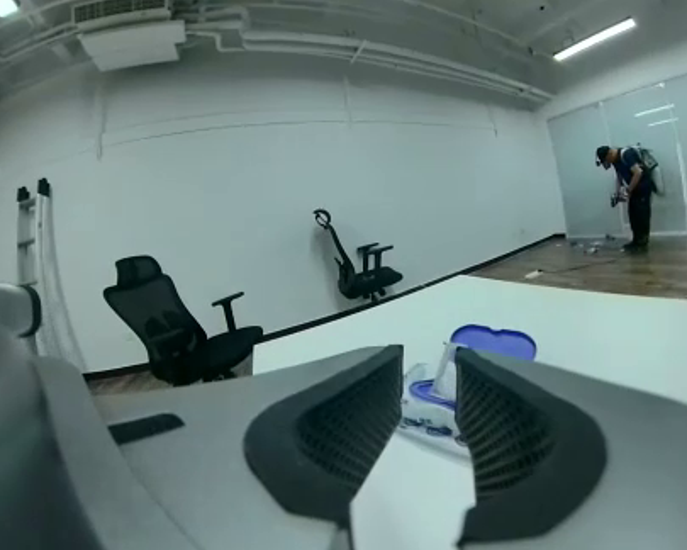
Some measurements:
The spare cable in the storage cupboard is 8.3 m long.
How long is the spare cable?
8.3 m

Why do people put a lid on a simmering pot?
A lid traps heat and steam, so the food cooks faster and loses less water.

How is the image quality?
The image is a bit soft, with wide-angle distortion and a cool greenish tint.

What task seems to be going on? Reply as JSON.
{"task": "gripping a small clear container with an open lid"}

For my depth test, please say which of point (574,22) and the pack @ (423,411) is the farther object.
Point (574,22) sits farther back.

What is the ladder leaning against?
The white wall

